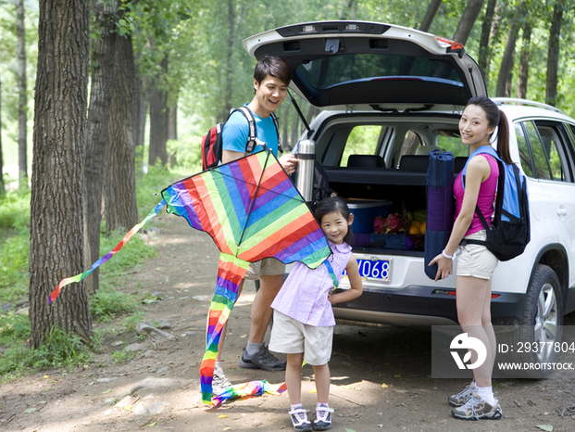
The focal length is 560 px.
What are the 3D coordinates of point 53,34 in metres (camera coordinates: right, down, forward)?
(-1.88, -1.46, 4.52)

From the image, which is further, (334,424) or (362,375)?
(362,375)

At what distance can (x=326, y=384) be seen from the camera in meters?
3.23

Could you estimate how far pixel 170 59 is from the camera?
23.3 meters

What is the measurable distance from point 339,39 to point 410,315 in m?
1.83

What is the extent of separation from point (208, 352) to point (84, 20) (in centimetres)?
307

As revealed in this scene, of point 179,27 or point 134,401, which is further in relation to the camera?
point 179,27

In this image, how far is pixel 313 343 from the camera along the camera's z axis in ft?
10.4

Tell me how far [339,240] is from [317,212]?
0.69ft

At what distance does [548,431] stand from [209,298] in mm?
4302

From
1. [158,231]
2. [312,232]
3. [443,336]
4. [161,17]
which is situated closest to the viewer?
[312,232]

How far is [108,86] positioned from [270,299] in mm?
4098

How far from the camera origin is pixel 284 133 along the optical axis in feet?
177

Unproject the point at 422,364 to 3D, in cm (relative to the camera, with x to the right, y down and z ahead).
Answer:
(108, 119, 452)

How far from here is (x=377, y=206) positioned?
4554 mm

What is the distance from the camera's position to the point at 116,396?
3.84m

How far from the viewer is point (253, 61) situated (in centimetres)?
3430

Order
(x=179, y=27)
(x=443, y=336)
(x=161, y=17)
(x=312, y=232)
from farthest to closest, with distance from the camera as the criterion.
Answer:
1. (x=179, y=27)
2. (x=161, y=17)
3. (x=443, y=336)
4. (x=312, y=232)

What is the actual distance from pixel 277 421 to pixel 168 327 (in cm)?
245

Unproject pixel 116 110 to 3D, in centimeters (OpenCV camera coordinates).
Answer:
(-305, -187, 1003)

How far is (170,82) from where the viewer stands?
63.9 feet

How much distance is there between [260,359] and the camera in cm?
419

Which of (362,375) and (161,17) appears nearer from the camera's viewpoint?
(362,375)
